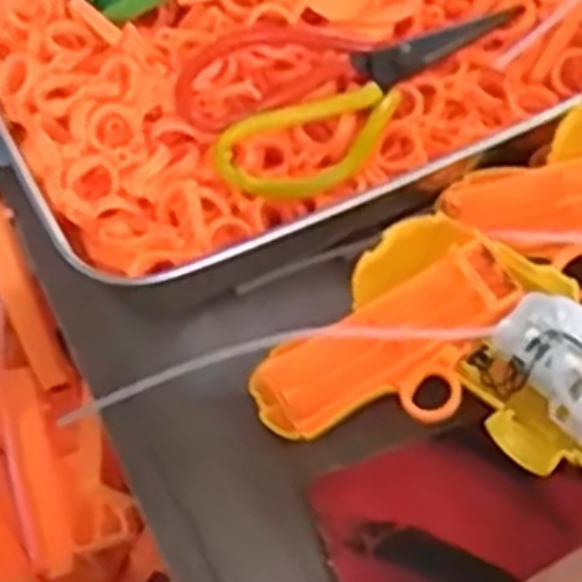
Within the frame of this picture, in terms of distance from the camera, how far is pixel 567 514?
39.8 centimetres

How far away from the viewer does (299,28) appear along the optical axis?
1.688 ft

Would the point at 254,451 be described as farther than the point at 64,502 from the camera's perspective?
No

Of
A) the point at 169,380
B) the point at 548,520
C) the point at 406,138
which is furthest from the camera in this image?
the point at 406,138

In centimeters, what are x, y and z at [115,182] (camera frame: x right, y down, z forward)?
(-7.6, -4.7, 47.6)

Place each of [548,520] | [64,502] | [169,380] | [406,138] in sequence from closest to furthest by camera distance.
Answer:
1. [548,520]
2. [169,380]
3. [406,138]
4. [64,502]

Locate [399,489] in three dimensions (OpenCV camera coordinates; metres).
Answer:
(0.044, 0.081, 0.414)

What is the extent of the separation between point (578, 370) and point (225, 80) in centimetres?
22.5

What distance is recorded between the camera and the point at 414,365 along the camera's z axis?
0.42 metres

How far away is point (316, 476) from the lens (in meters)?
0.42

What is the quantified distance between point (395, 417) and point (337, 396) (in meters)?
0.03

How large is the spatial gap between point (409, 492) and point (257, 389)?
76 mm

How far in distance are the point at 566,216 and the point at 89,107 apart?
0.22 m

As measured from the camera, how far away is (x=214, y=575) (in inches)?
16.07

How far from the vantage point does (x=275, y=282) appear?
1.578 ft

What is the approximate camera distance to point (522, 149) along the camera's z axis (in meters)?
0.48

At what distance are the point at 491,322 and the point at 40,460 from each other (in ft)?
0.85

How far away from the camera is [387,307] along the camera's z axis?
43.5 cm

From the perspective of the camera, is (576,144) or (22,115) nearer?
(576,144)

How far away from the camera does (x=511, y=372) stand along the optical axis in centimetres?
41.4

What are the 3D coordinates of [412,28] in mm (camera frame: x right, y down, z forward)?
(61, -129, 525)

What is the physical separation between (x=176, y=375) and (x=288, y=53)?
17.3 cm

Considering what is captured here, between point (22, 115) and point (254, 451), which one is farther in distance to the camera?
point (22, 115)
